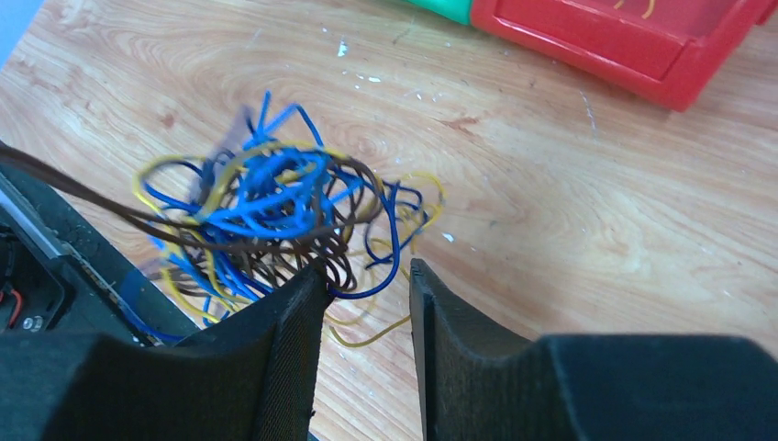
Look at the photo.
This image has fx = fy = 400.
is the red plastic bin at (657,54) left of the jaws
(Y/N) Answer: N
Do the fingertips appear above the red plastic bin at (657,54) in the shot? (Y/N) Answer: N
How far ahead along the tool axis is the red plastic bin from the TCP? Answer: Approximately 3.3 inches
